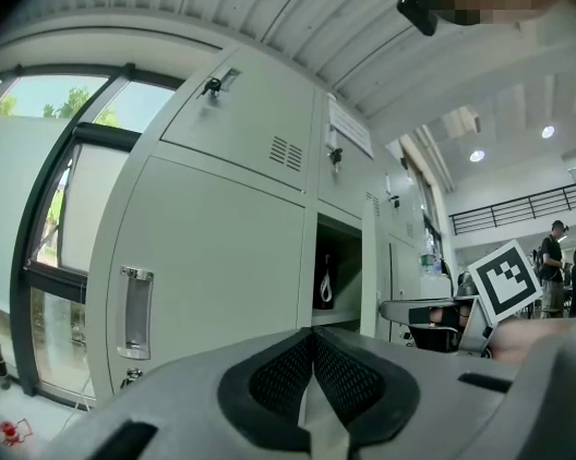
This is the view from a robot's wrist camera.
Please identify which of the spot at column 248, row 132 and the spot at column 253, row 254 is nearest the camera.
the spot at column 253, row 254
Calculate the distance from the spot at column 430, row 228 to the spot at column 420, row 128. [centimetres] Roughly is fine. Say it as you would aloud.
two hundred fifty-six centimetres
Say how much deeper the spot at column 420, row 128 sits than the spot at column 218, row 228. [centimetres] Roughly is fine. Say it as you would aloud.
two hundred eighty-two centimetres
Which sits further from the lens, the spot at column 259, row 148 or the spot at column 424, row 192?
the spot at column 424, row 192
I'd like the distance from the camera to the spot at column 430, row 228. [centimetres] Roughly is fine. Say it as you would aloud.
three hundred twenty-nine centimetres
